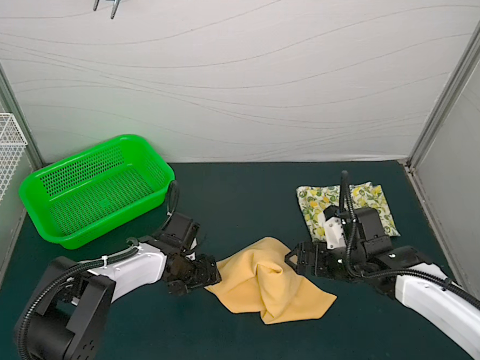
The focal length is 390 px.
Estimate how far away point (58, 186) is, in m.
1.14
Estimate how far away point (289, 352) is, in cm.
88.0
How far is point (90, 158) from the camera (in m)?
1.15
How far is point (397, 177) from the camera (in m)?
1.24
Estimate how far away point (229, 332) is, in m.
0.90
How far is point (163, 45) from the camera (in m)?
0.96
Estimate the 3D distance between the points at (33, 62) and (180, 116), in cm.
39.8
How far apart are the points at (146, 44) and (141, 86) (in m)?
0.13
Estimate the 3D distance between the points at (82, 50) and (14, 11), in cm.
16.2
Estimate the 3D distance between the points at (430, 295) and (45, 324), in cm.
51.5
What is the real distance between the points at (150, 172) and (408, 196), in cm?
76.9
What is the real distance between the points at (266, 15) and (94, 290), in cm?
73.0
